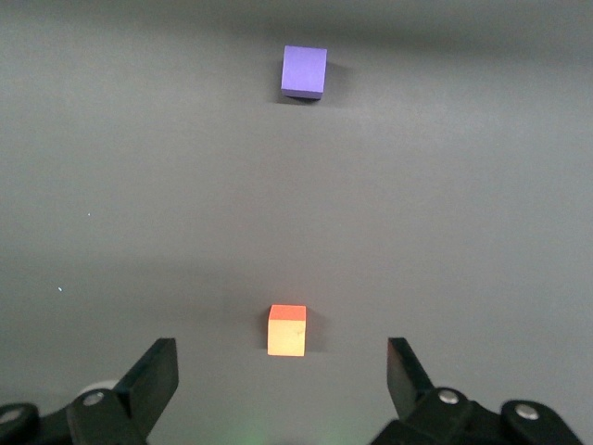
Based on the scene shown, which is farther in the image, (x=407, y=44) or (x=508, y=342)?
(x=508, y=342)

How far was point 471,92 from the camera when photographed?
1.863 feet

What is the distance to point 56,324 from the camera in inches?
25.64

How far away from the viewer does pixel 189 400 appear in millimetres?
672

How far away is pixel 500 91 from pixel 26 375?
97.8cm

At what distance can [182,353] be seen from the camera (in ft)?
2.151

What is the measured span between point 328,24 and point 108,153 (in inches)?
16.31

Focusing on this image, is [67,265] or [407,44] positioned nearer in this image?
[407,44]

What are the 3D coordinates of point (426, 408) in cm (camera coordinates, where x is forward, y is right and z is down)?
(10.1, 3.6, 5.2)

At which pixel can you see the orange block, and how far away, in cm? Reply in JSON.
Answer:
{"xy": [286, 331], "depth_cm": 58.0}

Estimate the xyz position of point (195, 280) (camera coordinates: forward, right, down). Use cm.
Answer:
(63.1, -18.3, 10.0)

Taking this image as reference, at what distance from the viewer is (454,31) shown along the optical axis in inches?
21.78

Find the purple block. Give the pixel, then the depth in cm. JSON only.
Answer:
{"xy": [304, 72], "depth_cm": 51.8}

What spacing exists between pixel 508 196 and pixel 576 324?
26.9 centimetres

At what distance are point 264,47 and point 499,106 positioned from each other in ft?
1.270

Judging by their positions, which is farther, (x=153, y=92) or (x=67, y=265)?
(x=67, y=265)

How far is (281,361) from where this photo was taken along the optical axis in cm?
65.4

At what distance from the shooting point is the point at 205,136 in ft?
1.931

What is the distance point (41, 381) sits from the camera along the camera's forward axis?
67.1cm
